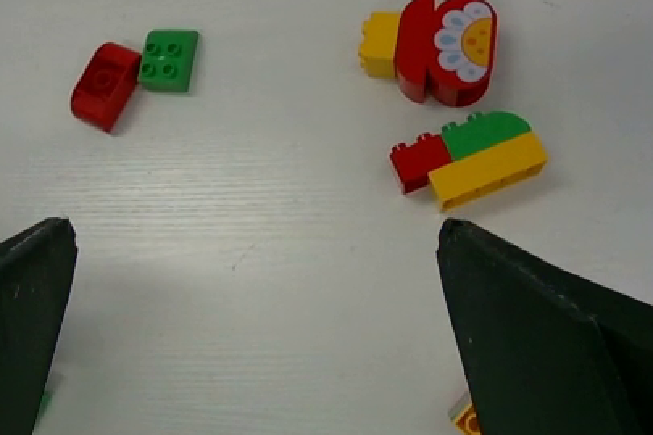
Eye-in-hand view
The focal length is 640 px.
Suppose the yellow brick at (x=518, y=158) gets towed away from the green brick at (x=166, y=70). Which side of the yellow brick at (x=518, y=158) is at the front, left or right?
right
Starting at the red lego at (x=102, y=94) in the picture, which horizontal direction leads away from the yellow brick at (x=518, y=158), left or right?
left
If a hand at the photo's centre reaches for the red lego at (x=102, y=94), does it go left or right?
left
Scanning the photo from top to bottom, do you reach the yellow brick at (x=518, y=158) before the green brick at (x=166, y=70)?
no
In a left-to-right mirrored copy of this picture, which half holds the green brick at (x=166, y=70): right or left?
right
